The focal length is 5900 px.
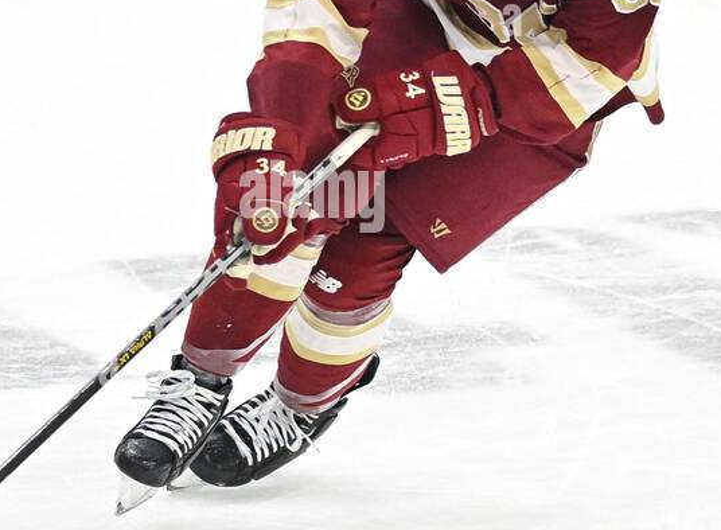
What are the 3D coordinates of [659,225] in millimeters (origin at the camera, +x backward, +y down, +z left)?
(-9668, -65, -490)

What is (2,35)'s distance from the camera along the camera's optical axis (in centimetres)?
1221

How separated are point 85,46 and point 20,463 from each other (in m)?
5.37

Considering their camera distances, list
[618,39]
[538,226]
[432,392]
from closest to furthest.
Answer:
1. [618,39]
2. [432,392]
3. [538,226]

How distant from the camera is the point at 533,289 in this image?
8.97m

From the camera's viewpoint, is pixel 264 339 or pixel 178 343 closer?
pixel 264 339

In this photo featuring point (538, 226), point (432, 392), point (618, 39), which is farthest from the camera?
point (538, 226)

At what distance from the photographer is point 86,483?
730 cm

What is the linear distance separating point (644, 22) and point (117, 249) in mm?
2766

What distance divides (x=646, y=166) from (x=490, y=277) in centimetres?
137

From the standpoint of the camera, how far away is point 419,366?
8290mm

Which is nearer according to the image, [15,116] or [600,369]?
[600,369]

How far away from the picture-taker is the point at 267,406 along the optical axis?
7347 mm

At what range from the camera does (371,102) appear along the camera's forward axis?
6770 mm

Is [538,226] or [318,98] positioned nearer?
[318,98]

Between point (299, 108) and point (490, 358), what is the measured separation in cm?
153

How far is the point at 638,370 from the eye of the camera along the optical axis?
8.18 metres

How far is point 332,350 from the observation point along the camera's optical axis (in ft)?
23.8

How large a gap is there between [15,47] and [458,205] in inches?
199

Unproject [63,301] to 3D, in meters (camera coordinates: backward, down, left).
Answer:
(-8.93, 0.06, 0.45)

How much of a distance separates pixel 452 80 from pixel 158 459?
0.56 metres

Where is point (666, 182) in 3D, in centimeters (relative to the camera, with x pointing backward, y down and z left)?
(-1019, -14, -53)

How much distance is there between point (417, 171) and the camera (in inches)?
278
